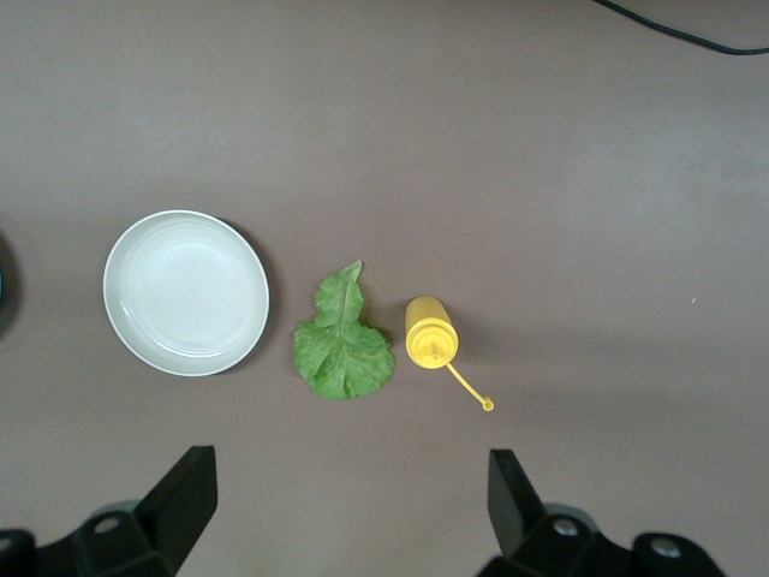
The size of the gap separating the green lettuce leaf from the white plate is 4 cm.
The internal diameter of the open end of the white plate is 19 cm.
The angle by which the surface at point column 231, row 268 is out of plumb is 84 degrees.
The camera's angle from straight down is 9 degrees.
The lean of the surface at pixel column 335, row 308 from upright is 76 degrees.
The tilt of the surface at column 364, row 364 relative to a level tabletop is 9 degrees.
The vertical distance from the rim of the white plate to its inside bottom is 2 cm.
